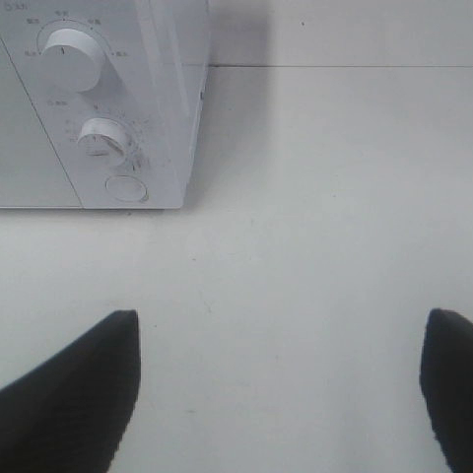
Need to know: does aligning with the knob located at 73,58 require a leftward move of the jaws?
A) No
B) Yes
B
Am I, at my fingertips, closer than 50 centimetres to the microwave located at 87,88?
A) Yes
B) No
A
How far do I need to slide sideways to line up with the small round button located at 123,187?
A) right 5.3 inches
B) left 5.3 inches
B
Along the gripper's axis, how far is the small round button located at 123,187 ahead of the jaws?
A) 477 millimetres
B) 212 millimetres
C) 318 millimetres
C
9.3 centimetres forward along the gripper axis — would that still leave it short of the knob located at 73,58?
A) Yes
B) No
A
